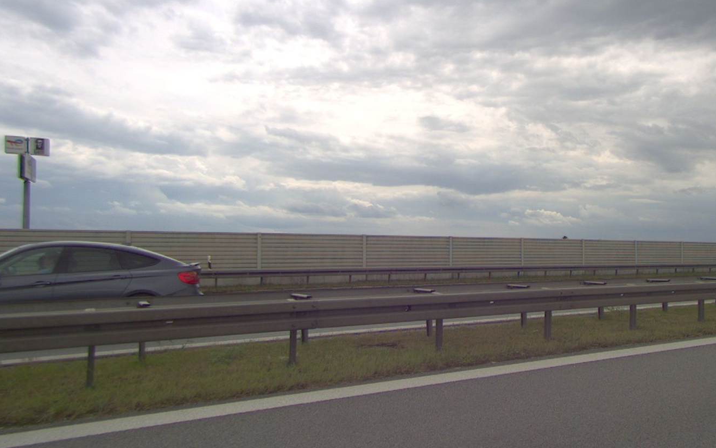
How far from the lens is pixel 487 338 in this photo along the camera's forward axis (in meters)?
7.65

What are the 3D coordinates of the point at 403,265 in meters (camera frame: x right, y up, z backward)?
(2.14, -1.87, -24.86)

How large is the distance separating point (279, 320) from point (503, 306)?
3.10 meters

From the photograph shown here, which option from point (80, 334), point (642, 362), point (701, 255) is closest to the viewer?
point (80, 334)

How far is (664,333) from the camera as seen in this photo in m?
7.98

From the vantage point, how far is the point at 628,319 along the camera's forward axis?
8.76 metres

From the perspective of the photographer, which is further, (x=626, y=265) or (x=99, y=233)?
(x=626, y=265)

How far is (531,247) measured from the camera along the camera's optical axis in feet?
99.0

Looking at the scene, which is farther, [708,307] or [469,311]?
[708,307]

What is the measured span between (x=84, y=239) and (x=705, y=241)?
130 feet

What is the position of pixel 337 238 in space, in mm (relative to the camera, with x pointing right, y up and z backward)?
(-911, -663, -24936)

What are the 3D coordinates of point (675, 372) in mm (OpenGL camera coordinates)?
(3573, -1600, -5716)

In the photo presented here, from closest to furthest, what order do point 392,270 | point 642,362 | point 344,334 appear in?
1. point 642,362
2. point 344,334
3. point 392,270

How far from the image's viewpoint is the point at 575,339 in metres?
7.35

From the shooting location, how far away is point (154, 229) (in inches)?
852

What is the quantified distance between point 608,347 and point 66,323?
631cm

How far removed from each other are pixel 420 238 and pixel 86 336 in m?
22.6

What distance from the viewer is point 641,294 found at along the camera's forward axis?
27.4 feet

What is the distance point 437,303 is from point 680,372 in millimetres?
2863

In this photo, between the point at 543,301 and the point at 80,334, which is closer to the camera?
the point at 80,334

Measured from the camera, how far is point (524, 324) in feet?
29.2

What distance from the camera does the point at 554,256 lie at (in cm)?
3100

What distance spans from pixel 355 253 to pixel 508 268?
9580 millimetres
